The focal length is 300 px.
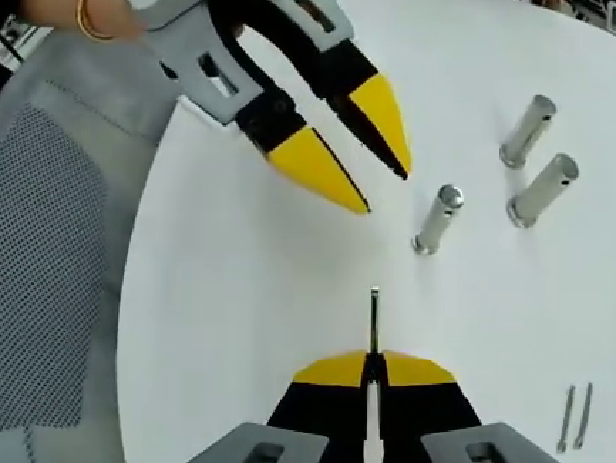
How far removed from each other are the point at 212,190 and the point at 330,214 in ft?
0.312

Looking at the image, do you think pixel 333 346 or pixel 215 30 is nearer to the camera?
pixel 215 30

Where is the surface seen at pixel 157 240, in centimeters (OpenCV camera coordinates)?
(-11.9, 0.8, 21.6)

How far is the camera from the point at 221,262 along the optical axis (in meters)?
0.201

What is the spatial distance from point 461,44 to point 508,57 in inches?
2.40

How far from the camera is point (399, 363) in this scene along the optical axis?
9.6 centimetres

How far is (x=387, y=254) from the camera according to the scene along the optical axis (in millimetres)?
186

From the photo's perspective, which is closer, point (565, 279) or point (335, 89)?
point (335, 89)

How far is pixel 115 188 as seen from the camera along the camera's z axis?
0.259 meters

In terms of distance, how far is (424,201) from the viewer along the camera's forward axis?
19.7 centimetres

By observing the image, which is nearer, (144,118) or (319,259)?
(319,259)

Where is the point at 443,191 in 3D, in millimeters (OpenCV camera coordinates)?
(62, -18, 128)

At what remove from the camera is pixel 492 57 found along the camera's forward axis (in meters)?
0.254

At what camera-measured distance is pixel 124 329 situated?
191 mm

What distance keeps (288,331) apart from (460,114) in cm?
22.2

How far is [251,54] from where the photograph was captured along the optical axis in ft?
0.975

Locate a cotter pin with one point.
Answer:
(373, 324)

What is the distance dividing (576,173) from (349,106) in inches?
5.41
